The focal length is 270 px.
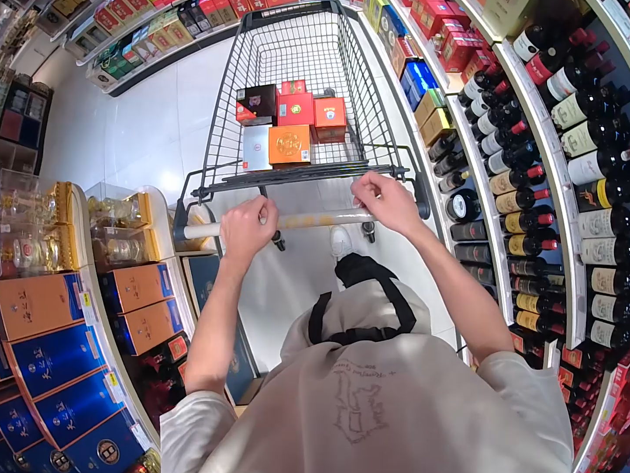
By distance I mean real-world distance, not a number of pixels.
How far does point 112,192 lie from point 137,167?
926 millimetres

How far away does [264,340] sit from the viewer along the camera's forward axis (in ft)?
4.765

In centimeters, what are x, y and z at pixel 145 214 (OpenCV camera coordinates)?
(-70.8, -8.7, 95.8)

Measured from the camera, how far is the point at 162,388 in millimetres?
741

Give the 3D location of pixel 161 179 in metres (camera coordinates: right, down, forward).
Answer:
(-1.015, -0.369, 1.546)

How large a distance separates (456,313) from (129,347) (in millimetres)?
896

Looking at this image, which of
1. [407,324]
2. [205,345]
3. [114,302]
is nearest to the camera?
[205,345]

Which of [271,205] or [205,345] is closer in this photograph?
[205,345]

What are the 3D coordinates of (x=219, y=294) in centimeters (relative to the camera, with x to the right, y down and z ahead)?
(-16.5, 10.1, 43.5)

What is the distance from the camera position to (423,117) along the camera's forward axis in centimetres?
118.4

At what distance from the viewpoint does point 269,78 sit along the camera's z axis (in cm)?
97.6

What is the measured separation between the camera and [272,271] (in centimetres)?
145.2

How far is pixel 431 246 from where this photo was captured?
1.284 ft

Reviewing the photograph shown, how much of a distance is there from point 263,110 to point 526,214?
90.7 centimetres

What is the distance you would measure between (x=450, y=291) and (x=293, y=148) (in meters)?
0.556

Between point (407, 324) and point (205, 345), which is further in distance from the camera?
point (407, 324)

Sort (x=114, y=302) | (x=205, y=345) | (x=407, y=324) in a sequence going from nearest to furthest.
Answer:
1. (x=205, y=345)
2. (x=407, y=324)
3. (x=114, y=302)

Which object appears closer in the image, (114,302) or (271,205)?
(271,205)

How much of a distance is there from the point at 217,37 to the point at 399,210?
2.006 metres

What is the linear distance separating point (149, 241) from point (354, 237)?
0.983 meters

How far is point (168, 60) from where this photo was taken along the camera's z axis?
1444mm

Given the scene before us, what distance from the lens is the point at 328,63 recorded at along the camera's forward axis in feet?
3.150

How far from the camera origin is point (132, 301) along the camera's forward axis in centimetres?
71.7
